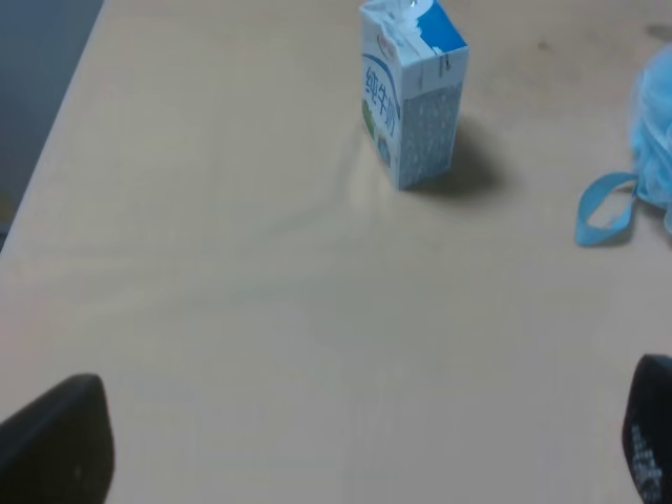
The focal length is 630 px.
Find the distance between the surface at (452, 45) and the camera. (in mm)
349 millimetres
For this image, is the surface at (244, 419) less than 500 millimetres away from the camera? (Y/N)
Y
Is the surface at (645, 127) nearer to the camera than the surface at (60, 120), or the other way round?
the surface at (645, 127)
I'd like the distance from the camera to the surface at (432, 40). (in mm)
353 millimetres
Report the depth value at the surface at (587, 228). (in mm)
405 millimetres
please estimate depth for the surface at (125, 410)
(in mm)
367 millimetres
